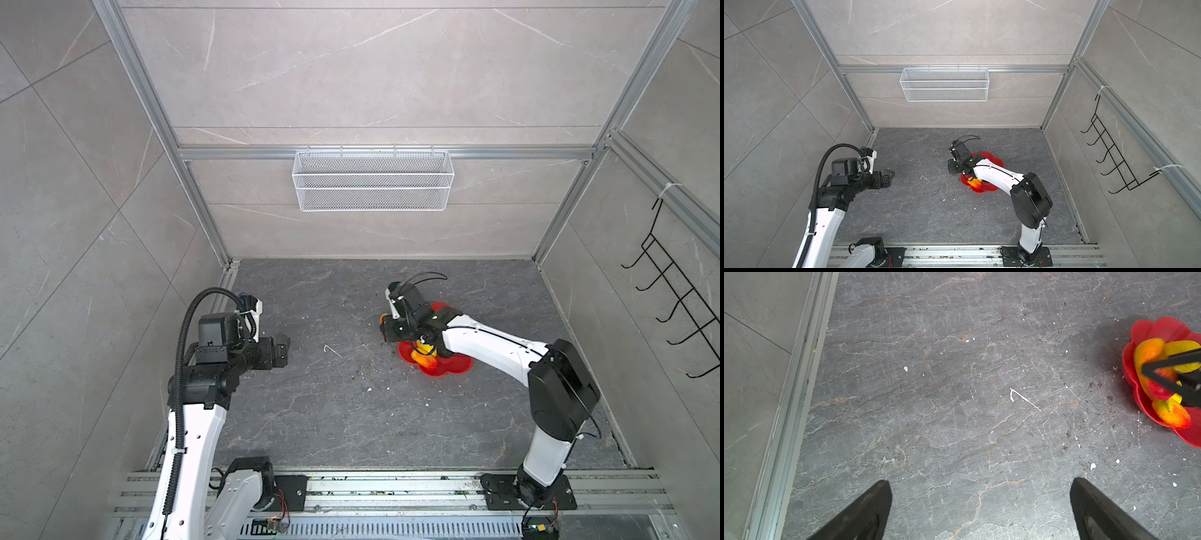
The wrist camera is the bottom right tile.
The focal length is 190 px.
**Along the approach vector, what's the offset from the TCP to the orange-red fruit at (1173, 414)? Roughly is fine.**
8in

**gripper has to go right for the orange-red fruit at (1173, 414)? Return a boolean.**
true

